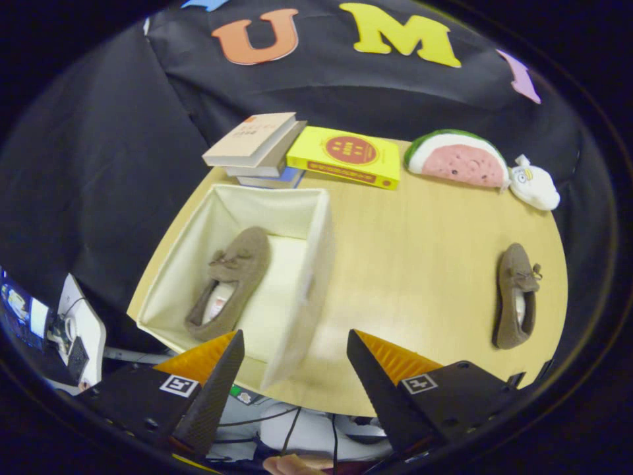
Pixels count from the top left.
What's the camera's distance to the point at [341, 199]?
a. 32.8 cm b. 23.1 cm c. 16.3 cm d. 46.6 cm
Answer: d
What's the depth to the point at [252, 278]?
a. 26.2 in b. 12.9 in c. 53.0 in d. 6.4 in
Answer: b
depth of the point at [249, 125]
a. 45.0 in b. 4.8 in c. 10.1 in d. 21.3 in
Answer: d
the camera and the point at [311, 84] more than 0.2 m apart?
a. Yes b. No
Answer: a
